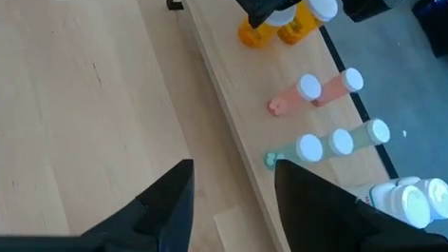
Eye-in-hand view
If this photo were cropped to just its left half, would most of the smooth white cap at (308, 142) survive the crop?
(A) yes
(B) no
(B)
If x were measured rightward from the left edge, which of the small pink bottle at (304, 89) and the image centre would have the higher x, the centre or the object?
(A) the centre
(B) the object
(B)
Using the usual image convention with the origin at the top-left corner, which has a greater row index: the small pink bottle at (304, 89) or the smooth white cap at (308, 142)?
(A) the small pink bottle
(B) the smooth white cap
(B)
